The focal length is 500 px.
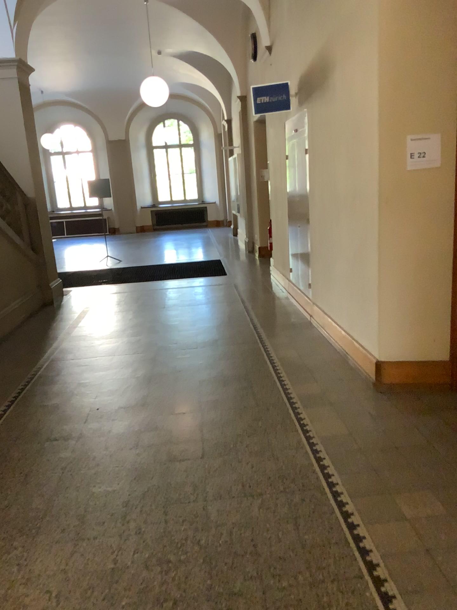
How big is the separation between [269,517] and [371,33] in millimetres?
2920

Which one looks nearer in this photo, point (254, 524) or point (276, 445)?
point (254, 524)

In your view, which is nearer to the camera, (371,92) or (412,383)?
(371,92)

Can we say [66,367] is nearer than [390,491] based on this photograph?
No

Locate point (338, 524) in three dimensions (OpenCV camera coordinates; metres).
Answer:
(0.50, 1.02, 2.27)

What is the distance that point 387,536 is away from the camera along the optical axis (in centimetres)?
217

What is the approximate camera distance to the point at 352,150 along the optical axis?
12.3 feet

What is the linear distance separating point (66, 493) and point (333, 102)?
3489 mm

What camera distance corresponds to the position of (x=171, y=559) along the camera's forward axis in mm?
2129

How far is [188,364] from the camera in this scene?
4.40 metres

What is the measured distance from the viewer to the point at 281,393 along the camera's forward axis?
12.1 feet

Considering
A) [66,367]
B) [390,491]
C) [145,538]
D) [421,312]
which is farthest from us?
[66,367]

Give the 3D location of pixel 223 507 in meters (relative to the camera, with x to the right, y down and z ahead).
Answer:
(-0.02, 1.02, 2.44)

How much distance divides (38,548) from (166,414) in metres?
1.33

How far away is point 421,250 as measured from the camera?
343 centimetres

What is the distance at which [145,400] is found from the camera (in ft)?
12.2

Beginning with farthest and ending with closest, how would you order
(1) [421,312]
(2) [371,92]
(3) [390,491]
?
(1) [421,312] > (2) [371,92] > (3) [390,491]

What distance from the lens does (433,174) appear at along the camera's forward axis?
3.31 m

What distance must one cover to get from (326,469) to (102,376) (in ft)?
7.31

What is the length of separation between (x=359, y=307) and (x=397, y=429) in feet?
3.75

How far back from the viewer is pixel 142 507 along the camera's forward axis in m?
2.48

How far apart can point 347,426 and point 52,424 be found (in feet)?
6.51

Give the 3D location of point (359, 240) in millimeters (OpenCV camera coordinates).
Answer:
(997, -435, 3787)
